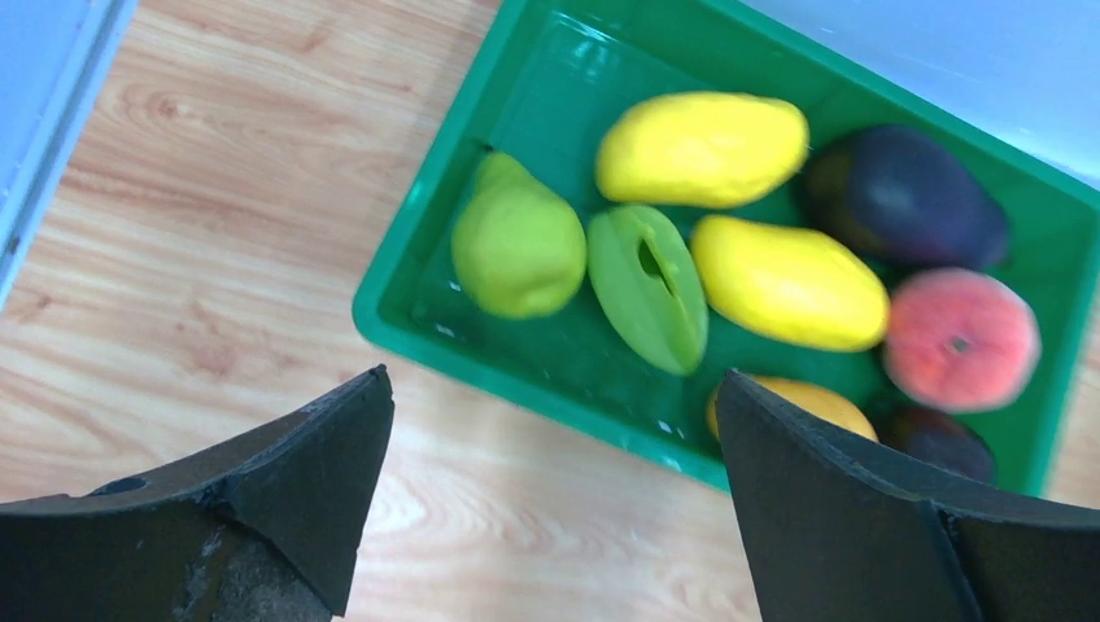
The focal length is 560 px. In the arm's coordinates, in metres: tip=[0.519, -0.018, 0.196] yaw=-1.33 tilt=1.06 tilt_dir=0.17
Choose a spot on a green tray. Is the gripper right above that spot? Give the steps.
Green tray: at (389, 279)
Where the gripper would land: (520, 393)
Gap right in the picture ≈ -0.063 m
Gap up in the picture ≈ 0.051 m
Picture right, in the arm's axes = (cos(yaw), sin(yaw)) = (cos(-1.33), sin(-1.33)) = (0.238, -0.971)
Picture up, in the arm's axes = (-sin(yaw), cos(yaw)) = (0.971, 0.238)
Move = gap right * picture right + gap up * picture up = -0.063 * (0.238, -0.971) + 0.051 * (0.971, 0.238) = (0.035, 0.073) m
Goal = tip + move = (0.519, -0.018) + (0.035, 0.073) = (0.554, 0.055) m
Length of the move = sqrt(0.035^2 + 0.073^2) = 0.081 m
Lined up (within 0.02 m)? 0.081 >= 0.02, so no
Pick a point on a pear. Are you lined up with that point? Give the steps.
Pear: at (516, 245)
Where the gripper would land: (520, 393)
Gap right in the picture ≈ -0.003 m
Gap up in the picture ≈ 0.070 m
Picture right, in the arm's axes = (cos(yaw), sin(yaw)) = (cos(-1.33), sin(-1.33)) = (0.238, -0.971)
Picture up, in the arm's axes = (-sin(yaw), cos(yaw)) = (0.971, 0.238)
Move = gap right * picture right + gap up * picture up = -0.003 * (0.238, -0.971) + 0.070 * (0.971, 0.238) = (0.067, 0.020) m
Goal = tip + move = (0.519, -0.018) + (0.067, 0.020) = (0.586, 0.002) m
Length of the move = sqrt(0.067^2 + 0.020^2) = 0.070 m
Lined up (within 0.02 m)? 0.070 >= 0.02, so no
